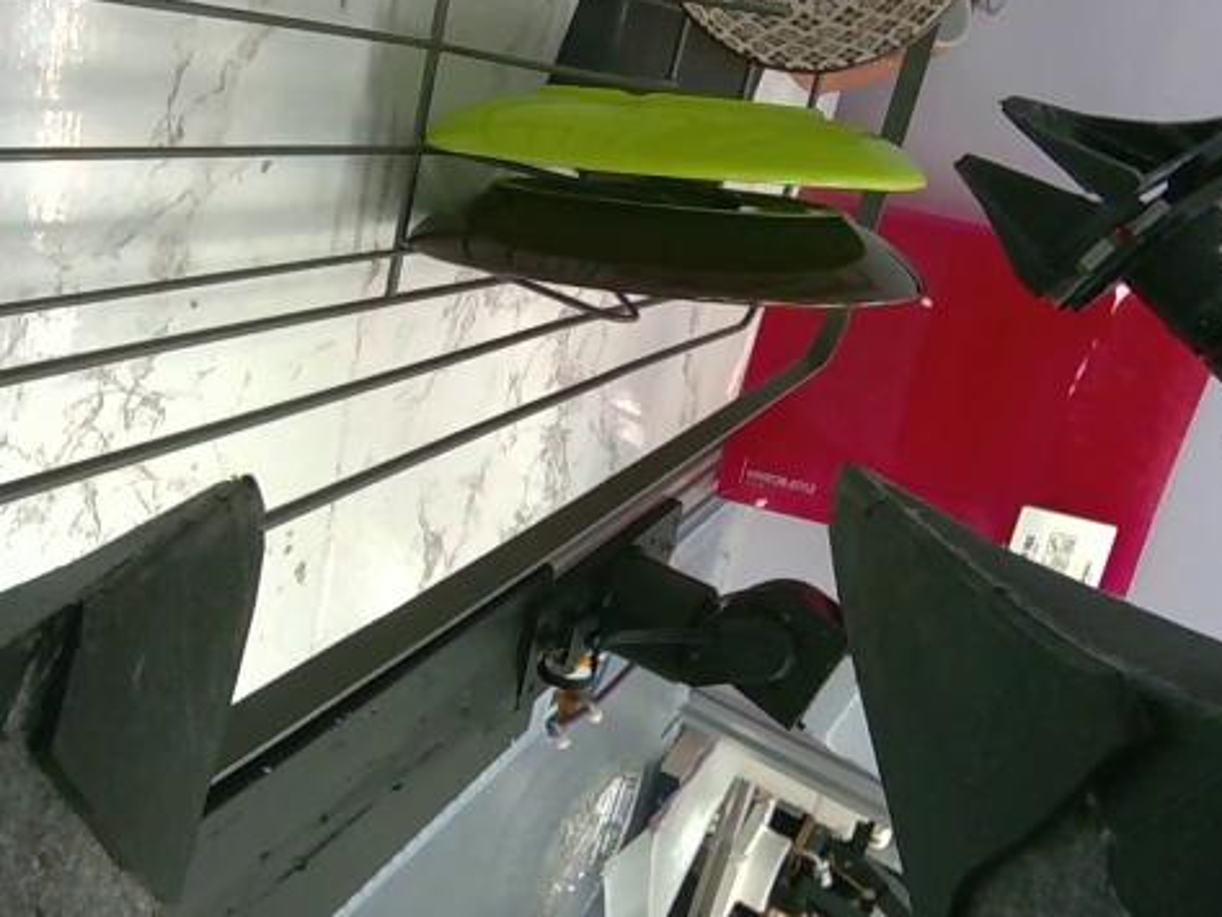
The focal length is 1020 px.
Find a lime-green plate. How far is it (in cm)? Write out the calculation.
Location: (579, 127)
Opposite edges: (450, 118), (903, 154)
Apparent size = √((903 − 450)² + (154 − 118)²) = 454 px
Actual size ≈ 12.4 cm
Distance from the camera = focal length × actual size ÷ apparent size = 1020 × 12.4 ÷ 454 = 27.9 cm
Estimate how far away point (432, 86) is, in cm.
32.1
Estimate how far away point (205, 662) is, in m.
0.123
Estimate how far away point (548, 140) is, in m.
0.262
